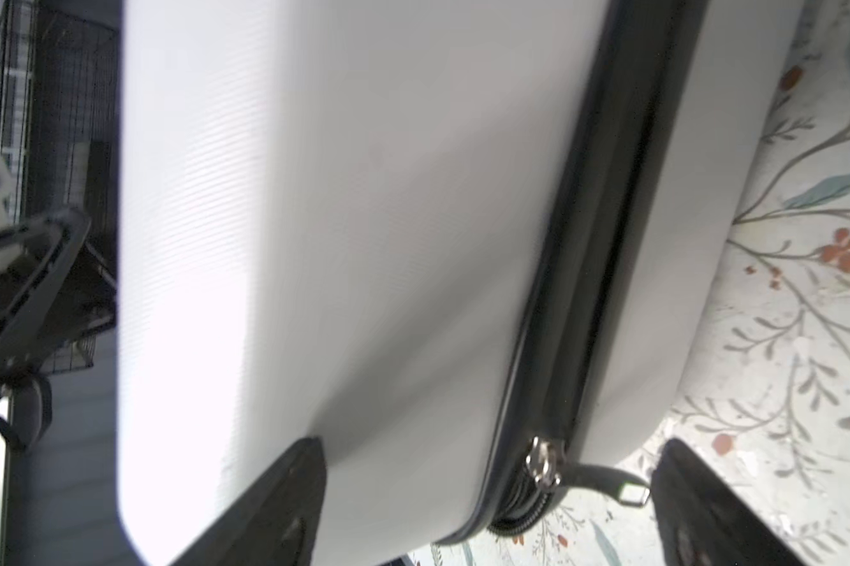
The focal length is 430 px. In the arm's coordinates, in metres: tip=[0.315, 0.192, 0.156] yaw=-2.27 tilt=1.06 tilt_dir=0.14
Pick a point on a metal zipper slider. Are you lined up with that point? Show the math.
Metal zipper slider: at (556, 473)
Spot straight below the gripper: (761, 378)
Error right in the image ≈ -0.019 m
Error up in the image ≈ -0.016 m
Image right, in the arm's axes = (cos(yaw), sin(yaw)) = (cos(-2.27), sin(-2.27)) = (-0.644, -0.765)
Image up, in the arm's axes = (-sin(yaw), cos(yaw)) = (0.765, -0.644)
Move = error right × image right + error up × image up = -0.019 × (-0.644, -0.765) + (-0.016) × (0.765, -0.644) = (0.000, 0.025) m
New position = tip + move = (0.315, 0.192) + (0.000, 0.025) = (0.315, 0.217) m
Length of the move = √(0.000² + 0.025²) = 0.025 m
Lined up (within 0.02 m)? 0.025 ≥ 0.02, so no
